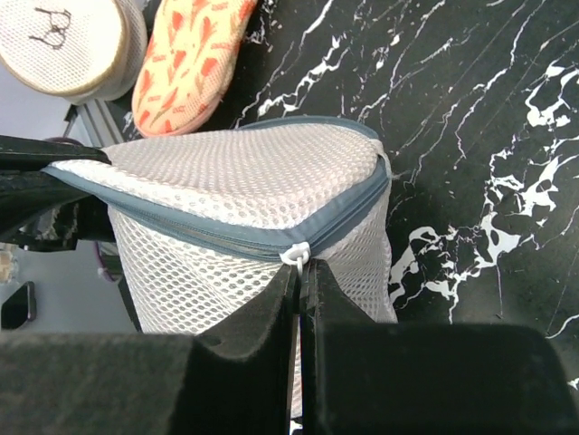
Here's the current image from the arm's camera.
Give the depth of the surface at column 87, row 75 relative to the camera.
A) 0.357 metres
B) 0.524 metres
B) 0.524 metres

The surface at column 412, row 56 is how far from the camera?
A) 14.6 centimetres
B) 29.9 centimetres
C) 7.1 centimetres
B) 29.9 centimetres

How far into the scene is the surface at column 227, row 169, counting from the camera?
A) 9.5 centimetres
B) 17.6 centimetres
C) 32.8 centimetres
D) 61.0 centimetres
B) 17.6 centimetres

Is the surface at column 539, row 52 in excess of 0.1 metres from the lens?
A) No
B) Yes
B) Yes

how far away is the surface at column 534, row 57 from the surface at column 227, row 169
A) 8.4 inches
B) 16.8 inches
A) 8.4 inches

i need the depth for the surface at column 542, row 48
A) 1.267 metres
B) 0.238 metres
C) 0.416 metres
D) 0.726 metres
B) 0.238 metres

